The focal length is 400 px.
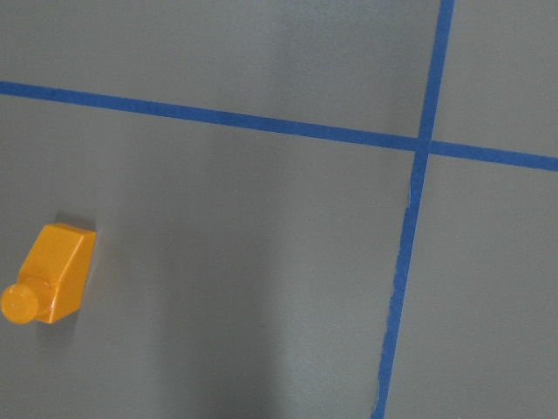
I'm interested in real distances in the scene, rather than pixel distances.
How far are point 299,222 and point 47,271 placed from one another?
0.600 ft

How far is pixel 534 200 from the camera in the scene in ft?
0.974

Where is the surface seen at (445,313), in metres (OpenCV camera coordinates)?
(0.125, 0.080, 0.305)

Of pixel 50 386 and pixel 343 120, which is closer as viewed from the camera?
pixel 343 120

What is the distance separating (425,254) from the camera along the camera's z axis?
303mm

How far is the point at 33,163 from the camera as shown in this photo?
31.4 centimetres

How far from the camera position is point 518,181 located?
11.68 inches

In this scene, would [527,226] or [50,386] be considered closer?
[527,226]

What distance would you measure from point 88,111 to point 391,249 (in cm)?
25.4

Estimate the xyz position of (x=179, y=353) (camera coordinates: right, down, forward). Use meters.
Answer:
(-0.079, 0.114, 0.317)

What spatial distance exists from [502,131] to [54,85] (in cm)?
33.9

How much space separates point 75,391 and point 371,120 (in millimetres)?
315

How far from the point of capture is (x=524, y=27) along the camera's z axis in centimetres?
29.0

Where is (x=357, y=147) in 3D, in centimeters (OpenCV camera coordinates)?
(5.7, -4.6, 30.1)

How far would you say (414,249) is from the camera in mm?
303

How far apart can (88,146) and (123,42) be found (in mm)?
83

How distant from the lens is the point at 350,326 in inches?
12.15

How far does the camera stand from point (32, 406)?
32.5cm

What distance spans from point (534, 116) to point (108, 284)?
0.345m

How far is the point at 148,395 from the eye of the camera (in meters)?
0.320
